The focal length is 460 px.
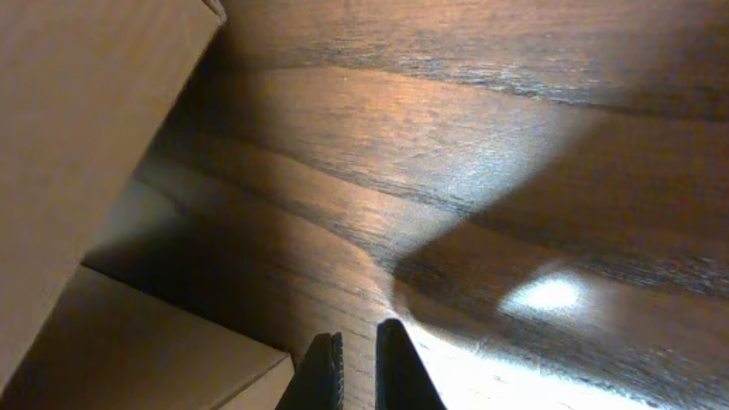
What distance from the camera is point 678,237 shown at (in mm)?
66

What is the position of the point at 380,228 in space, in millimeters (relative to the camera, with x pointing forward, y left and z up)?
(101, -3, -5)

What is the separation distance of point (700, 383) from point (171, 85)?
112mm

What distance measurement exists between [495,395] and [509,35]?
0.231 ft

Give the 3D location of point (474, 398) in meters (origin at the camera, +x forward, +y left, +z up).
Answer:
(0.100, -0.024, -0.042)

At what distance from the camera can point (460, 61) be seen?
7.7 centimetres

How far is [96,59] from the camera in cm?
8.1

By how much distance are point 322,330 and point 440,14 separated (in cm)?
8.6

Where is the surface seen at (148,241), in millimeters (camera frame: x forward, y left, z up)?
(178, 85, -14)

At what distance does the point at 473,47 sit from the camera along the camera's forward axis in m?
0.075

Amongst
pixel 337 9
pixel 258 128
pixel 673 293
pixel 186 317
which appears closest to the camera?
pixel 673 293

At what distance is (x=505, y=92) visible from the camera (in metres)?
0.074

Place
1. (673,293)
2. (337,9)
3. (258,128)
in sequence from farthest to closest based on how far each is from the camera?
(258,128) → (337,9) → (673,293)

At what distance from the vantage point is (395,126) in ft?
0.293

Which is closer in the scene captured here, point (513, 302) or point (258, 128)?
point (513, 302)

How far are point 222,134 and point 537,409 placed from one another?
10.1cm

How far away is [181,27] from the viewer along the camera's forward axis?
97 mm

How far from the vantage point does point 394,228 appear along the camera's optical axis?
0.098m

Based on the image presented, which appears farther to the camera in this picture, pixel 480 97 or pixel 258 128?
pixel 258 128

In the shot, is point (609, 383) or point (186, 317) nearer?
point (609, 383)

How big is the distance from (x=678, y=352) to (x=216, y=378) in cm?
11.1

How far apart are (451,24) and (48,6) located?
0.217ft

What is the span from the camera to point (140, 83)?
0.091 m
